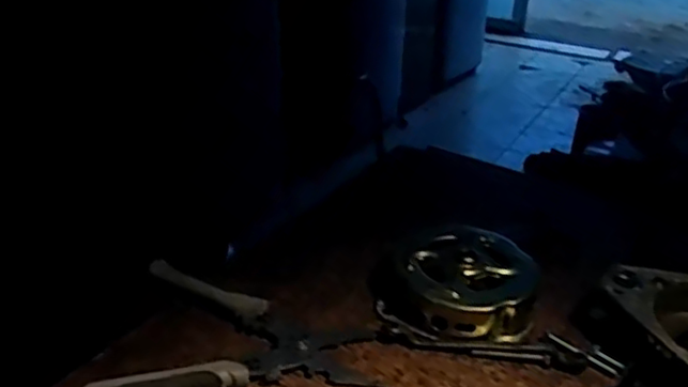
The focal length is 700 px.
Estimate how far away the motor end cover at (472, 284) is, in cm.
53.5
